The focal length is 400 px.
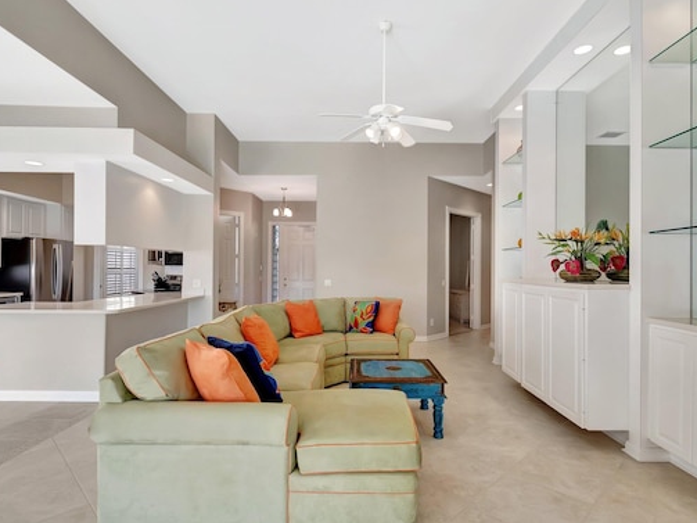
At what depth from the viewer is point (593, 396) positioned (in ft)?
9.08

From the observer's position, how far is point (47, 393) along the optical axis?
3.87 meters

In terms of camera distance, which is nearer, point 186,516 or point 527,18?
point 186,516

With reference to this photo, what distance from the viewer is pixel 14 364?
3.88 meters

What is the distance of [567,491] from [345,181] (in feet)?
17.1

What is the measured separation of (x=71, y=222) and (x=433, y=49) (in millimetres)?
6597

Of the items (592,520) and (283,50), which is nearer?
(592,520)

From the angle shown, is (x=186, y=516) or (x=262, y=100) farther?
(x=262, y=100)

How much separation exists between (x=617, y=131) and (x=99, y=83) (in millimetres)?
4524

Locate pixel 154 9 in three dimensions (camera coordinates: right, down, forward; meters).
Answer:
(-1.53, -1.99, 3.27)

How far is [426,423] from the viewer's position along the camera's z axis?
10.6 ft

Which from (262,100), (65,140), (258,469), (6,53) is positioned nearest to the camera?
(258,469)

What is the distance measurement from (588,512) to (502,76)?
161 inches

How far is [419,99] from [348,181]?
6.39 feet

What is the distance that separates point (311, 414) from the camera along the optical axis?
2.14 metres

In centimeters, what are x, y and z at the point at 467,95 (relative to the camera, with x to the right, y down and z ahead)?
(144, -200, 487)

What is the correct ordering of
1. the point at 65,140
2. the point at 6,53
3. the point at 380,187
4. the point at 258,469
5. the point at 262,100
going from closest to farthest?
the point at 258,469 → the point at 6,53 → the point at 65,140 → the point at 262,100 → the point at 380,187

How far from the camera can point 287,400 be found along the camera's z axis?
7.67 ft

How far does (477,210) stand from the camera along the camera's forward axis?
8.00m

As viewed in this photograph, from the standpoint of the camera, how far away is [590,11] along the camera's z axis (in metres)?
3.07

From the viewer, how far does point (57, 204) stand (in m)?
6.81

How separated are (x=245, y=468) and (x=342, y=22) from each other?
3.36m

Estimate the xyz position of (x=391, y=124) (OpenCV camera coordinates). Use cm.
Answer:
(37, -116, 345)
